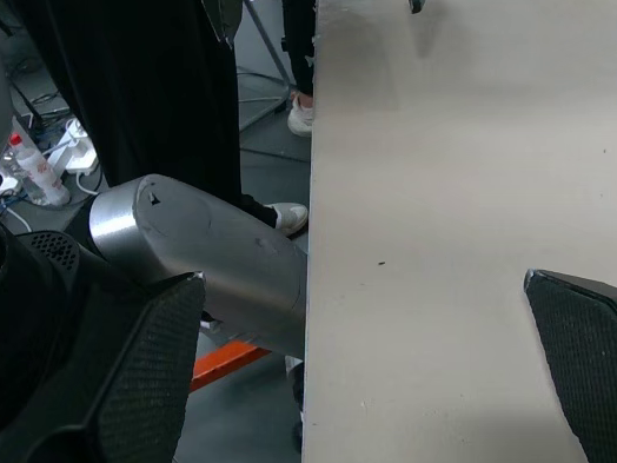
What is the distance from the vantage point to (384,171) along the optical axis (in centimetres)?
14.0

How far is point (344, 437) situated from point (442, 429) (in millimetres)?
19

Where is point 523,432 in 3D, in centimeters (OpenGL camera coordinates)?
(4.1, -3.8, -8.5)

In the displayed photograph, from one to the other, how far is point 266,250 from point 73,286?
17.8cm

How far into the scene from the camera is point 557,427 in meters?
0.084

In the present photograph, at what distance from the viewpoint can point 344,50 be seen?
19.1 centimetres

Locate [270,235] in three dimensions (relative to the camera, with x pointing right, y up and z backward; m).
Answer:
(-0.033, -0.003, -0.409)

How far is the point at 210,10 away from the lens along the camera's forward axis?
0.177 m

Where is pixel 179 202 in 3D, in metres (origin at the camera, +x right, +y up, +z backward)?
(-0.092, 0.021, -0.335)

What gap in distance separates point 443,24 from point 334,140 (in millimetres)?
84

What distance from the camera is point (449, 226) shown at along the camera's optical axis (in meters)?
0.121

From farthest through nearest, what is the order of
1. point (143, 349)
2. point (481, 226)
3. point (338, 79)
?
point (338, 79), point (481, 226), point (143, 349)

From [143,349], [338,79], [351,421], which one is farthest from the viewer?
[338,79]

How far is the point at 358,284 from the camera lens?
0.114 m

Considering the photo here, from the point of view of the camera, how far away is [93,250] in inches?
12.04

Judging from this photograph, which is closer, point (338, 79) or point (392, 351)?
point (392, 351)

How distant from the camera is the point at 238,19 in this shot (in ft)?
0.611

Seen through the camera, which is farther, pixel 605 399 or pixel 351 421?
pixel 351 421

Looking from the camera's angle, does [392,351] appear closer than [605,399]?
No

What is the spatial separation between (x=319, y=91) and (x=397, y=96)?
0.029m

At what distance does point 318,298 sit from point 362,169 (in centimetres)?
4.8

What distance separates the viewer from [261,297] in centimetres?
37.9

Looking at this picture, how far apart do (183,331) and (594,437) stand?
7.4 cm
